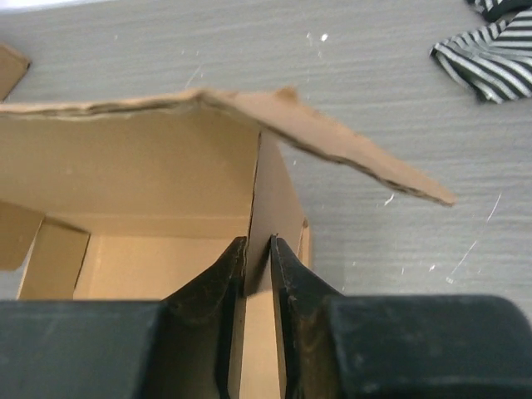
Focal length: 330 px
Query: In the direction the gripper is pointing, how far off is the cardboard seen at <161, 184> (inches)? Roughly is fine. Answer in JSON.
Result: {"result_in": 2}
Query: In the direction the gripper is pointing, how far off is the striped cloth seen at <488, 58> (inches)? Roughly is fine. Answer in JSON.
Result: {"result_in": 9}
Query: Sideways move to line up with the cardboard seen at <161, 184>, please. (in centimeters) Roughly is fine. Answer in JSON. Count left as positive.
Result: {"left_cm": 6}
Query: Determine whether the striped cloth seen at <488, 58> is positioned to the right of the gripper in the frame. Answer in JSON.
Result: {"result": true}
